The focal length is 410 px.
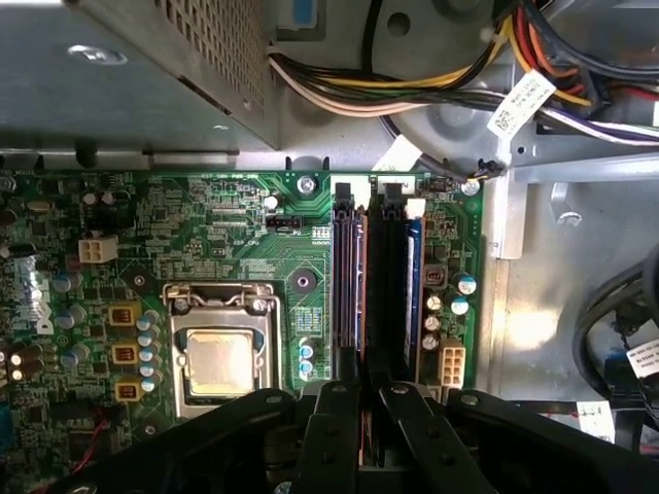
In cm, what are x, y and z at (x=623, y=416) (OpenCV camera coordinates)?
(13.1, 7.3, 17.9)

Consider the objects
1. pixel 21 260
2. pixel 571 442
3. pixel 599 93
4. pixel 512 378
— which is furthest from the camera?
pixel 512 378

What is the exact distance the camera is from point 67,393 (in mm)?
195

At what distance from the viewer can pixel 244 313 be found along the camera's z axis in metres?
0.185

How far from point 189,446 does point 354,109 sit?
0.453 ft

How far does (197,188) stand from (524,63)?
0.456 feet

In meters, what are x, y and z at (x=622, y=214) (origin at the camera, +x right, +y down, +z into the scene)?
(0.145, -0.018, 0.200)

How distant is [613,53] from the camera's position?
160mm

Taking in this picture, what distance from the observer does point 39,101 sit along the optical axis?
0.259ft

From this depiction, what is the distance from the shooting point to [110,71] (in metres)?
0.057

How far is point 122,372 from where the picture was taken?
0.192 m

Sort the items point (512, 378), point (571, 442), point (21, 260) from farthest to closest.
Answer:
point (512, 378)
point (21, 260)
point (571, 442)

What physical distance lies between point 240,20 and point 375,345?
12.7 centimetres

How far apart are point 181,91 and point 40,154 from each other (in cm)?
15.5

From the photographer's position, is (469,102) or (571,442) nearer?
(571,442)

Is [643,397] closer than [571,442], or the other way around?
[571,442]

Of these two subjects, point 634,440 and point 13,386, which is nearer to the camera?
point 634,440

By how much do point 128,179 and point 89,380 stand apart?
99 millimetres

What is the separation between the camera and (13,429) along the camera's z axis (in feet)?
0.651

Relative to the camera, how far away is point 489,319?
8.01 inches

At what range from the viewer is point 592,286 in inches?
8.07

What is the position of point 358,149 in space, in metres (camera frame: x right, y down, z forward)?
(0.013, -0.046, 0.186)

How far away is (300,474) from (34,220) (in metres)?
0.176
